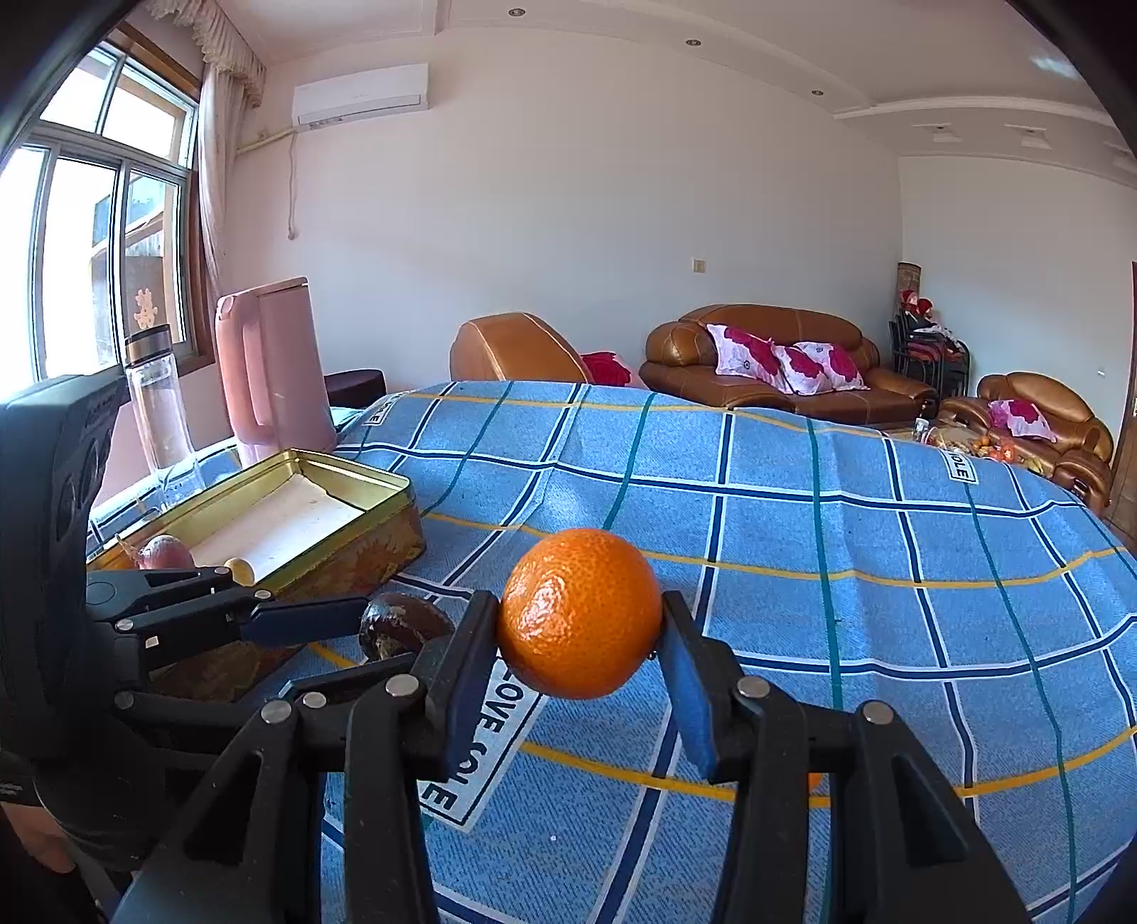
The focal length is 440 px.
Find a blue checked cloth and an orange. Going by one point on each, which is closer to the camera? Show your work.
Blue checked cloth: at (854, 576), depth ≈ 24.0 cm
Orange: at (582, 608), depth ≈ 9.6 cm
Comparison: 9.6 < 24.0
Closer to the camera: orange
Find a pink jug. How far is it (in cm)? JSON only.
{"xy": [266, 332], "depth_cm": 36.0}
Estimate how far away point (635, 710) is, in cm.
17.8
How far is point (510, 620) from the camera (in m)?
0.103
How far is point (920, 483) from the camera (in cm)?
27.9
